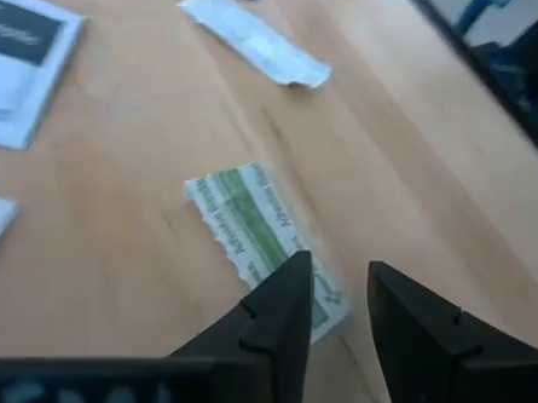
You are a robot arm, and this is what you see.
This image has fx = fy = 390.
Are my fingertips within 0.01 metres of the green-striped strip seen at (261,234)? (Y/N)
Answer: N
